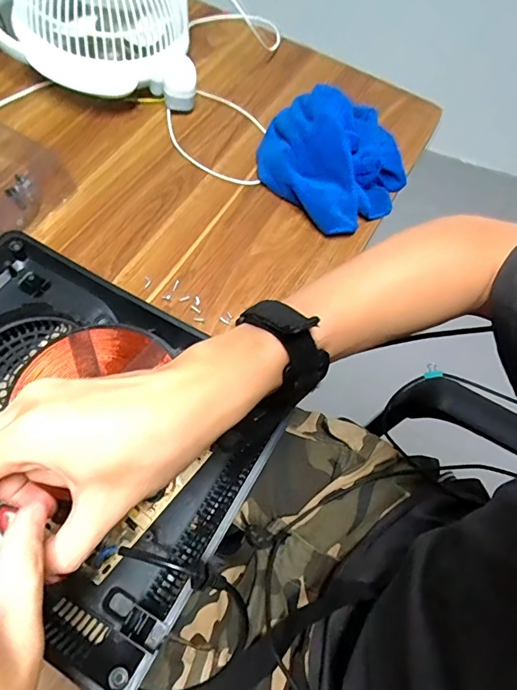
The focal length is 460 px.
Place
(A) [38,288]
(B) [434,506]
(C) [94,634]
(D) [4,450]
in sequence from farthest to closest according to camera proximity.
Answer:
1. (B) [434,506]
2. (A) [38,288]
3. (C) [94,634]
4. (D) [4,450]

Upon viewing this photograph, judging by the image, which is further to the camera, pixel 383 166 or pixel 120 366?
pixel 383 166

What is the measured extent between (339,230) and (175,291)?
8.49 inches

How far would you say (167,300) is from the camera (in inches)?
20.52

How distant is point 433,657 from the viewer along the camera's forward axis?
0.957ft

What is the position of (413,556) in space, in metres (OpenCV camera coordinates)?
(0.150, 0.206, 0.443)

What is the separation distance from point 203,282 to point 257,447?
223 mm

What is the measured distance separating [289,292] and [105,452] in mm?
356

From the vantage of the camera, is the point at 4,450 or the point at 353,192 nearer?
the point at 4,450

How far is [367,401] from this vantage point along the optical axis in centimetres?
74.1

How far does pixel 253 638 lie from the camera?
0.52 m

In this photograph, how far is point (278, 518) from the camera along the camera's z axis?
590 mm

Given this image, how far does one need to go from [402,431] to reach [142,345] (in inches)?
16.07

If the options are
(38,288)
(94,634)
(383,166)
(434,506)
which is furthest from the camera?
(383,166)

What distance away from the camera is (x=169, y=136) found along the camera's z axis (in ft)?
2.12

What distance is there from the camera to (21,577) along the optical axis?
20.0cm

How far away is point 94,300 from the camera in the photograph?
1.591 ft

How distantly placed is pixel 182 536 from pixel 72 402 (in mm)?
212

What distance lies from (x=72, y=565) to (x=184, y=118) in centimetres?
63.0

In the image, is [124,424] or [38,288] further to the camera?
[38,288]

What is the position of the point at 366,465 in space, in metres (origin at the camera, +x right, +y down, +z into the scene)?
(0.140, 0.157, 0.595)

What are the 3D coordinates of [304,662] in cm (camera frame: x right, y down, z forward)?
(5.0, 34.1, 48.9)

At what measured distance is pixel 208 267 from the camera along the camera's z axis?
554 millimetres
